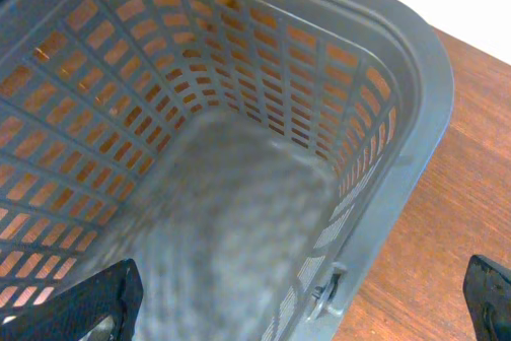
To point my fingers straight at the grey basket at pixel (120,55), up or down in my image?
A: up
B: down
A
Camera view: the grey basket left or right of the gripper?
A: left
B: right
A
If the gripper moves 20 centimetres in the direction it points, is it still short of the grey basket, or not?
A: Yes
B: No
A
